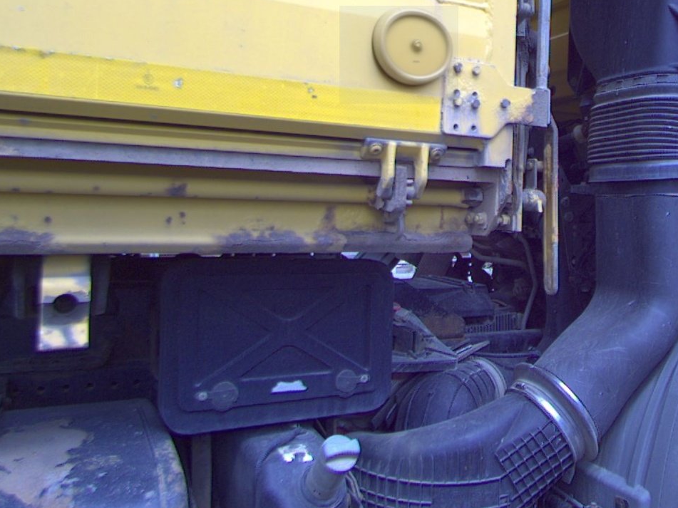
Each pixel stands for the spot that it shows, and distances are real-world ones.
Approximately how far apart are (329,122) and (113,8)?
16.9 inches

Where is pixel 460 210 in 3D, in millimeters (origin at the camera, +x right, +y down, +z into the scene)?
(481, -162, 2733)

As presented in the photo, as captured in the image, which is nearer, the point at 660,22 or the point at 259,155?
the point at 259,155

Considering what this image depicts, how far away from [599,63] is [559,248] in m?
0.56

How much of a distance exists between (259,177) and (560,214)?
1.05m

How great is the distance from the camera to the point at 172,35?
1343 millimetres

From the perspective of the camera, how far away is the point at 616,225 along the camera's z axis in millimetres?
1598

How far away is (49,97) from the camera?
1257 millimetres

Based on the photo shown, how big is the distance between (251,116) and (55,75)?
0.33 metres

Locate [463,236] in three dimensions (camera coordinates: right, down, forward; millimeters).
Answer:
(503, -65, 2800)

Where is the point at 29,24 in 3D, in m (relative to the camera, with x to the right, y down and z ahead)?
(-0.50, -0.37, 1.24)

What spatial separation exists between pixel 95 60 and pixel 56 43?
6 cm

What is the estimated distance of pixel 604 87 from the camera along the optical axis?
1.54 meters

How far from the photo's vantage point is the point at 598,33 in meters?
1.65

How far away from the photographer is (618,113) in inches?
59.9

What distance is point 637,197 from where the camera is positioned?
1519 millimetres

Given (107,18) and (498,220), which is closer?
(107,18)

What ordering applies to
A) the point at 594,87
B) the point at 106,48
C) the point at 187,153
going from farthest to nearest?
the point at 594,87 > the point at 106,48 > the point at 187,153

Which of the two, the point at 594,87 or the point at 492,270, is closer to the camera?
the point at 594,87

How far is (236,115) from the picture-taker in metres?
1.39

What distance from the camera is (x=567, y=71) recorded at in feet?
6.61

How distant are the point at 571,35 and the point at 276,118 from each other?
87cm

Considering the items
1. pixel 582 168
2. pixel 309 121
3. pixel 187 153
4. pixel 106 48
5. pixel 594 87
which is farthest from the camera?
pixel 582 168
